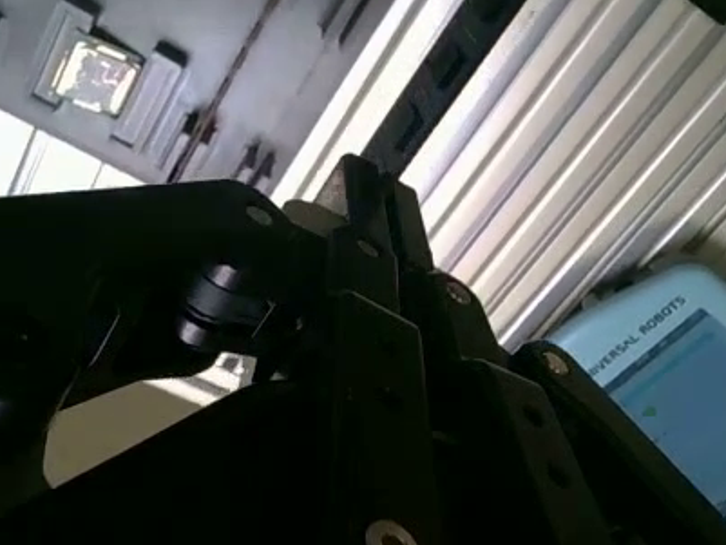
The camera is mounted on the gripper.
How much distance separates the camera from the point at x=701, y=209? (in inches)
16.3 in

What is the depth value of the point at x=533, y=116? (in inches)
15.0 in

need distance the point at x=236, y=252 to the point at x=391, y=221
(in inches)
1.9 in

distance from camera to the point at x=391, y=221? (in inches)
5.6 in

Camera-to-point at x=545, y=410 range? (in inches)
3.7 in

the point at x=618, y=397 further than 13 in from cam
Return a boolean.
true

